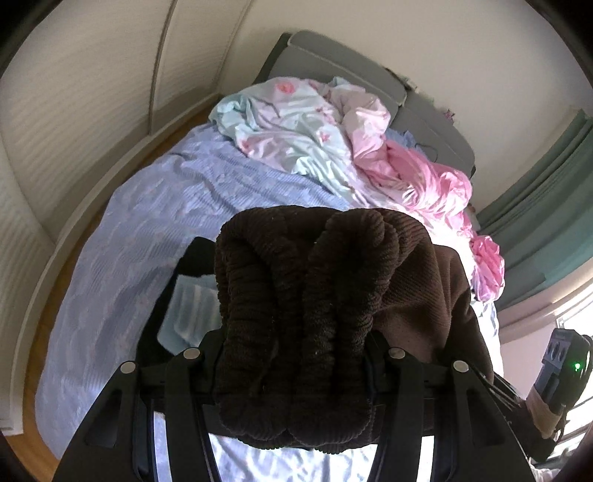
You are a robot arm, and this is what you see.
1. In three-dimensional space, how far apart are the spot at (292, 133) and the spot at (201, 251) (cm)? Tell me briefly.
The spot at (201, 251) lies at a distance from the spot at (292, 133) of about 52.3 cm.
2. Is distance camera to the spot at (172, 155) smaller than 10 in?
No
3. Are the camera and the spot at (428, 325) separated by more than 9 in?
No
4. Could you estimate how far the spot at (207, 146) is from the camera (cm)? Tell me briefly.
The distance between the lens and the spot at (207, 146) is 57.1 cm.
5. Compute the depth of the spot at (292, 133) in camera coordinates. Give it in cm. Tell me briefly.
The spot at (292, 133) has a depth from the camera of 67.6 cm.
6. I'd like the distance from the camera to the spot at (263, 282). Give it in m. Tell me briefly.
From where the picture was taken, the spot at (263, 282) is about 0.084 m away.
